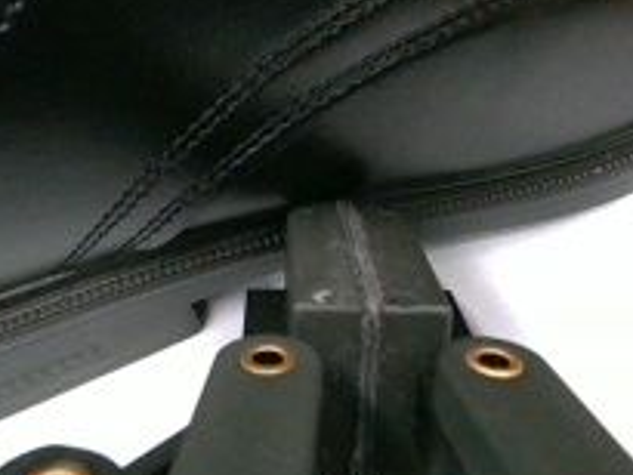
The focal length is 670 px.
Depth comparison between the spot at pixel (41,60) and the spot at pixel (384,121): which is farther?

spot at pixel (384,121)

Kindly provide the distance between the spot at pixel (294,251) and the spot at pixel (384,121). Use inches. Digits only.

1.1

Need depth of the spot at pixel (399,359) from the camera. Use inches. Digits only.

3.1

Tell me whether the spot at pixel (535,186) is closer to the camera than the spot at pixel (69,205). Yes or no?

No

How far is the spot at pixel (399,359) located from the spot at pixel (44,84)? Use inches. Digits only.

2.1

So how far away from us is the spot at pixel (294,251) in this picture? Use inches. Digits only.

3.4

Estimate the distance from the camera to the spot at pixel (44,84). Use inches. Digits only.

3.0

